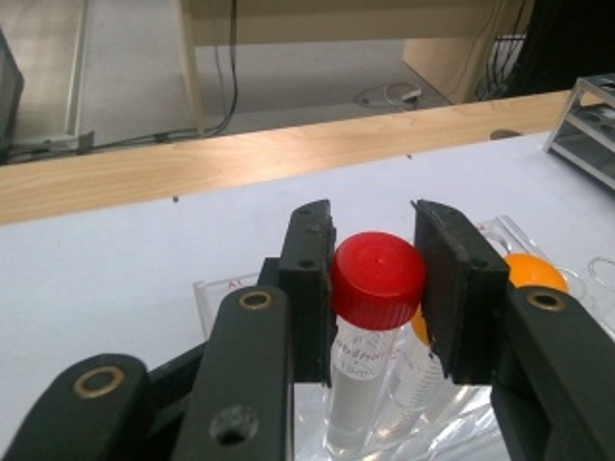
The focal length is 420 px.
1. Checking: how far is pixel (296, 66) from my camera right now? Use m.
~2.09 meters.
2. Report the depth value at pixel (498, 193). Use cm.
~34 centimeters.
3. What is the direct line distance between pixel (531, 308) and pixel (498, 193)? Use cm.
~30 centimeters.
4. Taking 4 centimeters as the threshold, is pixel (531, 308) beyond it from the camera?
Yes.
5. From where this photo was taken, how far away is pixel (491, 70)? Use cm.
~176 centimeters.
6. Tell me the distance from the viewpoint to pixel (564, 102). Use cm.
~51 centimeters.
